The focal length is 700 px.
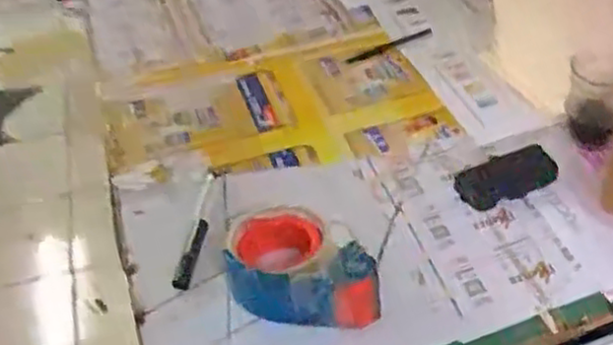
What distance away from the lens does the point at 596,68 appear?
73.9 cm

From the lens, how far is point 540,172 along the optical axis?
0.720 meters

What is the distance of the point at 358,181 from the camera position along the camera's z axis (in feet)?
2.440

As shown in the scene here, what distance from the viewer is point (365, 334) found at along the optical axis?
591 millimetres

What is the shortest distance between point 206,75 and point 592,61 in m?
0.493

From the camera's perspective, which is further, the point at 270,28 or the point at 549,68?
the point at 270,28

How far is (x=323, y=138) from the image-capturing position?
0.814 metres

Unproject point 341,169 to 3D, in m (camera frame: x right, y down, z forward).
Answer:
(0.041, -0.004, 0.768)

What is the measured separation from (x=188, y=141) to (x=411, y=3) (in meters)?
0.602

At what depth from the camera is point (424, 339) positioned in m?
0.580

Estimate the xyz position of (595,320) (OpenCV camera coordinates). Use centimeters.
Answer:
(25.3, 13.0, 57.6)

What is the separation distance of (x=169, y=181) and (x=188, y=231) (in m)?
0.078

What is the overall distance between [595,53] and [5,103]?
2.284 metres

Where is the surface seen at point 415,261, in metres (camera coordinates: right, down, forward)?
(0.103, 0.084, 0.645)

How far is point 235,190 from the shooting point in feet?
2.539

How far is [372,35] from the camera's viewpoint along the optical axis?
3.193 feet

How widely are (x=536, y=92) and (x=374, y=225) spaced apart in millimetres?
500

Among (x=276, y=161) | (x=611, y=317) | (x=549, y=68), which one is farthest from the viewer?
(x=549, y=68)

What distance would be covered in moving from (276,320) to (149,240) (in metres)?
0.168

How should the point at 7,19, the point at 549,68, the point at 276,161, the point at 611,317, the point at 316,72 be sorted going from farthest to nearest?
the point at 7,19, the point at 549,68, the point at 316,72, the point at 276,161, the point at 611,317

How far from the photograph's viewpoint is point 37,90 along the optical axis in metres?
2.507

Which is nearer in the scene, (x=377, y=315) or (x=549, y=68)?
(x=377, y=315)

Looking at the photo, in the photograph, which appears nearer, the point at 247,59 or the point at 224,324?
the point at 224,324
